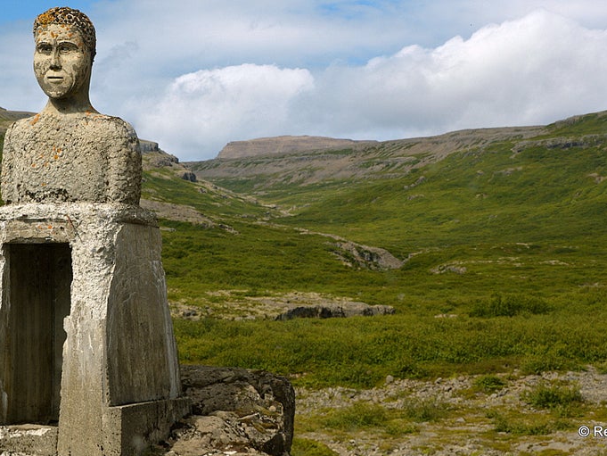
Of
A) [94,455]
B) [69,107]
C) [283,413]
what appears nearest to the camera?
[94,455]

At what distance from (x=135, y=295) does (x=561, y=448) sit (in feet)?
35.1

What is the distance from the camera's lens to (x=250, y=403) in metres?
9.85

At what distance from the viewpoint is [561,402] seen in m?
17.7

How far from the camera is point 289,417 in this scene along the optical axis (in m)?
10.9

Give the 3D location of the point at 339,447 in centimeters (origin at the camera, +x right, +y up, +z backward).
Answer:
(88, -540, -1502)

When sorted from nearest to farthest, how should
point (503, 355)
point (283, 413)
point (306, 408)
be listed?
point (283, 413), point (306, 408), point (503, 355)

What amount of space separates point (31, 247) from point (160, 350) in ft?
8.79

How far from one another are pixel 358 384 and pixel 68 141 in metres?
15.0

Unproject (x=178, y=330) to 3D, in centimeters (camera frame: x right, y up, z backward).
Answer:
(-551, -453, -2699)

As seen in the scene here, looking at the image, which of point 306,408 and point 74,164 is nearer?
point 74,164

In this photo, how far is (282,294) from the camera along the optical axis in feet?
139

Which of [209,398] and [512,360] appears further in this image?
[512,360]

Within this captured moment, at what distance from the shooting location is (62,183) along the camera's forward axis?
8351 mm

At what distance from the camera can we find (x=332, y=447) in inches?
590

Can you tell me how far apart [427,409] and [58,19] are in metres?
14.0

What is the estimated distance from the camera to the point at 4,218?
8064 mm

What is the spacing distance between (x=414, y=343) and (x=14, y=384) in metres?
17.6

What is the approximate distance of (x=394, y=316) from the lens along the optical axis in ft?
108

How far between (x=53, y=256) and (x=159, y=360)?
2784 mm

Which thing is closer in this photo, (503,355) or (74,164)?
(74,164)

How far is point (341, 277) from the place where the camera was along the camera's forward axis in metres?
53.8

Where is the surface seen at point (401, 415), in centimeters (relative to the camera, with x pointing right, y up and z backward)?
(285, -544, -1771)
